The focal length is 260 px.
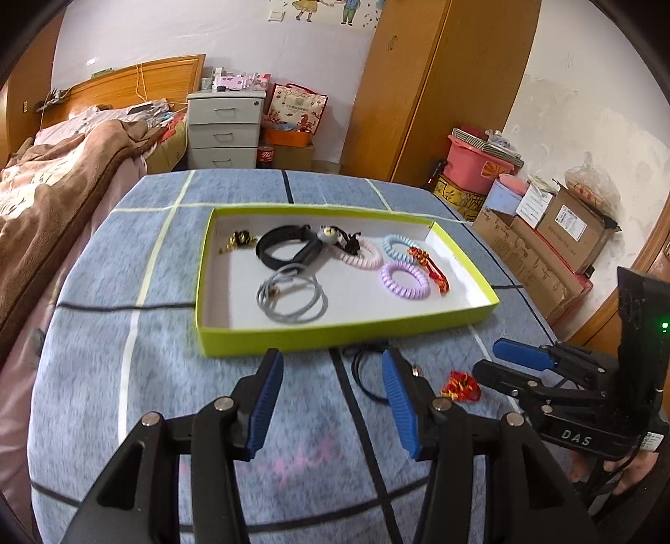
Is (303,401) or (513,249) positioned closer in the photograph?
(303,401)

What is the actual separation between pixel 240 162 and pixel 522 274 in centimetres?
137.2

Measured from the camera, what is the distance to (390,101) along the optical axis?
1.007 m

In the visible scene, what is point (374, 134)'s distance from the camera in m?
1.204

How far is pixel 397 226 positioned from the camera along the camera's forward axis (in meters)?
0.315

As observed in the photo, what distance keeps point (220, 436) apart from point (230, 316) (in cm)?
13.7

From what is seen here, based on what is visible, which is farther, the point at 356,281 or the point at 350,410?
the point at 356,281

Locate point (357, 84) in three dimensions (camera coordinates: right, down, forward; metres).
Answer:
(0.179, -1.397, 1.355)

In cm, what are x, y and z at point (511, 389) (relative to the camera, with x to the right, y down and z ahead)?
(11.8, 6.7, 12.9)

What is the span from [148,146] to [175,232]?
0.882 m

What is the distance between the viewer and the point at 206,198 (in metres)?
0.301

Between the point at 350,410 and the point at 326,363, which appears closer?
the point at 350,410

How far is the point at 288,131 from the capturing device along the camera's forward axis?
1.346 meters

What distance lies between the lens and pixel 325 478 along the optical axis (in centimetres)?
12.1

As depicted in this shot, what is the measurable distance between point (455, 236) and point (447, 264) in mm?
107

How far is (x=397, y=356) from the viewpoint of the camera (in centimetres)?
10.9

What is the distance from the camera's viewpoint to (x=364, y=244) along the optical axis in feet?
0.945

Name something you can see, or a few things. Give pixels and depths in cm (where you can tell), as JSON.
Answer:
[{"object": "pink coil band", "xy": [362, 255]}, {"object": "red knotted cord", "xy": [429, 268]}, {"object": "blue coil band", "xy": [398, 247]}, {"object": "purple coil band", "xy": [404, 278]}, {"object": "black strap", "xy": [287, 249], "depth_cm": 25.9}, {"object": "bed", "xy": [63, 175]}]
